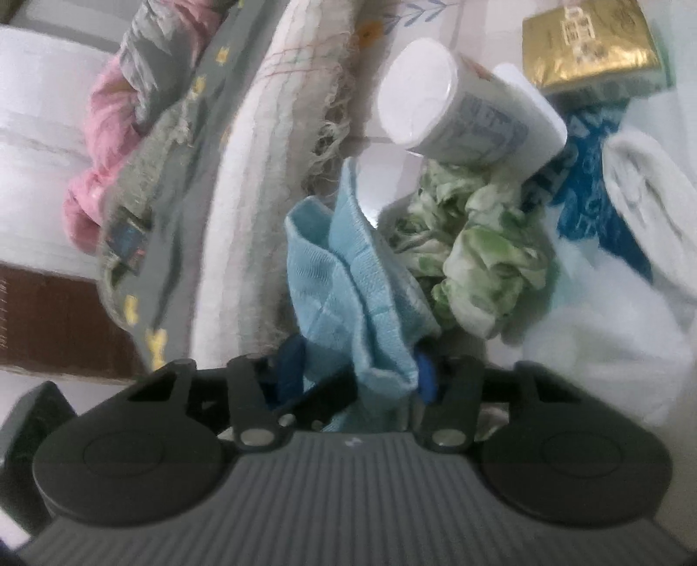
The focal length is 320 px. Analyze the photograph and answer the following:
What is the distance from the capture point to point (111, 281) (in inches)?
20.92

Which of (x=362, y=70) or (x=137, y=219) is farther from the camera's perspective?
(x=137, y=219)

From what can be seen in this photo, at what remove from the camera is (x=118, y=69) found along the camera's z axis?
60.8 cm

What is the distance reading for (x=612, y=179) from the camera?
0.09 m

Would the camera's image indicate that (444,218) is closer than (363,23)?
Yes

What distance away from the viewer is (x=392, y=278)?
0.12m

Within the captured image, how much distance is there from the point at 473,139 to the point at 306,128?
0.13 meters

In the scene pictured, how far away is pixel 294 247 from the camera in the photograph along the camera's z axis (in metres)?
0.14

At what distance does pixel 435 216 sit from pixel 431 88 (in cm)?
5.8

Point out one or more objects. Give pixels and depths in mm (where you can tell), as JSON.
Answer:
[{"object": "white paper roll", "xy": [453, 109], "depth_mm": 109}, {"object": "green-and-white scrunchie", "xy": [474, 252], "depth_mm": 121}, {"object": "gold packet", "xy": [587, 44], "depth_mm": 96}, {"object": "white sock", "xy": [649, 209]}]

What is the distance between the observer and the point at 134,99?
0.65m

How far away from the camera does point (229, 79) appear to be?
35.0 centimetres

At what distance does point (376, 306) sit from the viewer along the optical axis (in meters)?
0.12

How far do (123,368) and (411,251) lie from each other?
9.677 feet

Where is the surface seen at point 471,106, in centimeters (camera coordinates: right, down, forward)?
(4.5, -6.4, 11.0)

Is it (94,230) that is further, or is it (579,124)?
(94,230)

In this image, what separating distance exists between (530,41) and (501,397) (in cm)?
17.6

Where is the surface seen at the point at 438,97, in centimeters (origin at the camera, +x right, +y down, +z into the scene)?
(3.2, -6.7, 11.1)
